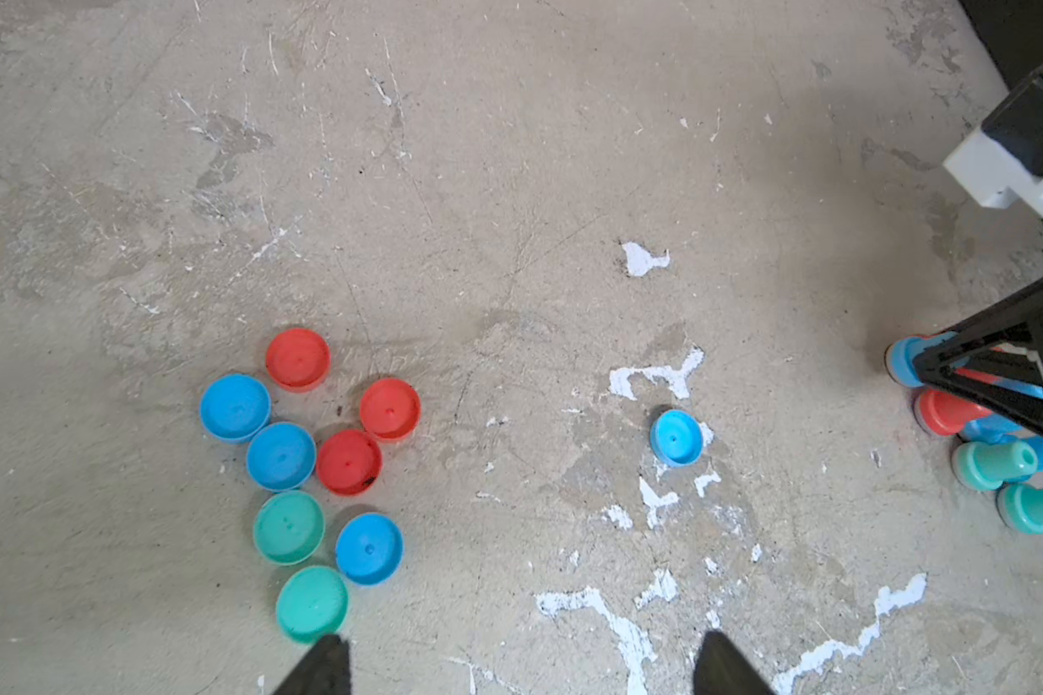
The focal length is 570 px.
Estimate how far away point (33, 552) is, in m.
0.204
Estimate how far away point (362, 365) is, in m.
0.261
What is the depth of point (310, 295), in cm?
26.5
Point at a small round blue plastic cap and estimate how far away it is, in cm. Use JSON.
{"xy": [369, 541], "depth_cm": 23.0}
